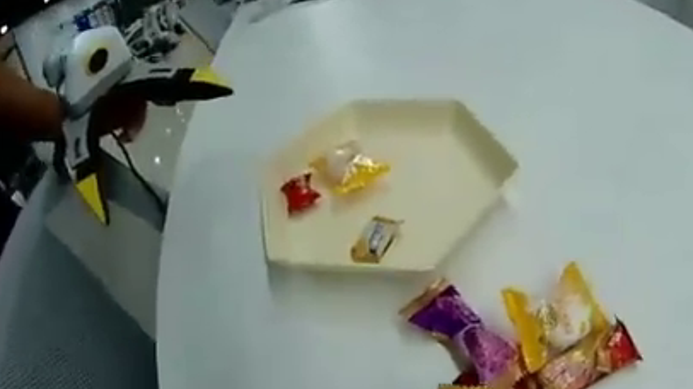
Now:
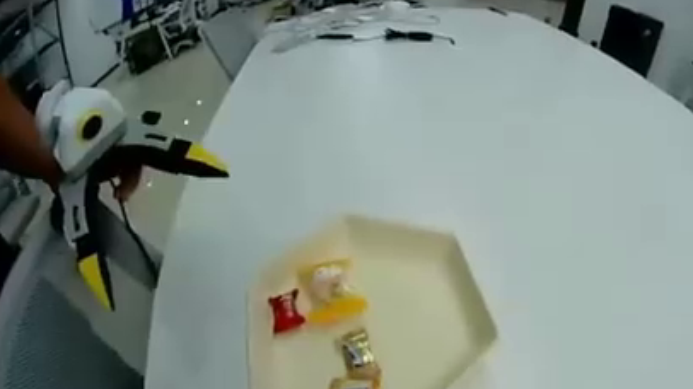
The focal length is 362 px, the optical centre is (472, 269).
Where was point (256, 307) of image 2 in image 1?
[269, 195]
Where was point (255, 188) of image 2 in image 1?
[255, 116]
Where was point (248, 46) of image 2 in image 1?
[224, 24]
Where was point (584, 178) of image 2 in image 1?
[575, 63]
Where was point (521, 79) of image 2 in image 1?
[498, 1]
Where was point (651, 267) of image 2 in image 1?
[655, 125]
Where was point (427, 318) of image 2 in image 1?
[444, 173]
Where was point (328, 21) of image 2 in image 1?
out of view
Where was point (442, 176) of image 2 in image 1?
[438, 73]
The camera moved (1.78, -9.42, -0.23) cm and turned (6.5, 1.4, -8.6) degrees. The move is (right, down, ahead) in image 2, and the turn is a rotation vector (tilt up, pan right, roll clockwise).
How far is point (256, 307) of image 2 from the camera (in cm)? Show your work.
Same point in image 1: (269, 195)
Lens distortion: too large to triangulate
Depth ~ 27.4 cm
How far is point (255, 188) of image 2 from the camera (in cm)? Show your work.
Same point in image 1: (255, 116)
Lens distortion: too large to triangulate
Depth ~ 40.4 cm
